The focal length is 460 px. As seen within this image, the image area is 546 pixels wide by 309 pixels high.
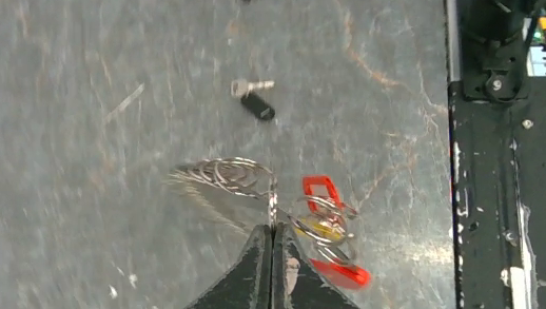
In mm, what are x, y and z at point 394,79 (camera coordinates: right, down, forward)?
(142, -87, 535)

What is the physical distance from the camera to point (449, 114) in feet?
1.68

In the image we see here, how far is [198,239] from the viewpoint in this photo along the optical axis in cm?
49.0

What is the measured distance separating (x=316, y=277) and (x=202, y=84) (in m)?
0.49

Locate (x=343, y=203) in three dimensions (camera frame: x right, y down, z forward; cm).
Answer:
(7.5, 5.2, 48.3)

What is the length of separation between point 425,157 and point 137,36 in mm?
401

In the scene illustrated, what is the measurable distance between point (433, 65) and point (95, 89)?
1.378ft

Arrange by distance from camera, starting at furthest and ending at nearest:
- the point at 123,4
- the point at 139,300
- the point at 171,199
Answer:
the point at 123,4, the point at 171,199, the point at 139,300

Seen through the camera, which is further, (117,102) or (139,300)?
(117,102)

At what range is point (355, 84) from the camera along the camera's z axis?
1.769 feet

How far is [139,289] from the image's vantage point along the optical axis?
1.563 ft

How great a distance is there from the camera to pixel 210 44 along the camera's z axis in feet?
1.95

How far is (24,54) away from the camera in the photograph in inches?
24.91

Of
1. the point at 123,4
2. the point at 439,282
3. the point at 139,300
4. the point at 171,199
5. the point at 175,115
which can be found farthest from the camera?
the point at 123,4

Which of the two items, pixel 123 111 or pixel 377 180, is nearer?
pixel 377 180

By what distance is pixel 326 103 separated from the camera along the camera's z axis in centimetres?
53.4

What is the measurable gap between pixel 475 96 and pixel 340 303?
47.9cm

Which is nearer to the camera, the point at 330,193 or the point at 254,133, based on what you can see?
the point at 330,193

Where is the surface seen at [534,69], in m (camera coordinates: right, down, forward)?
(0.296, -0.096, 0.513)

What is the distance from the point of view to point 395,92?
52.7 centimetres

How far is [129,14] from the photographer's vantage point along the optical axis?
2.081 feet

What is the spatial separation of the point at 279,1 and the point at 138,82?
211mm

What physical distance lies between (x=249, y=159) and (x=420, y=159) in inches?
7.39
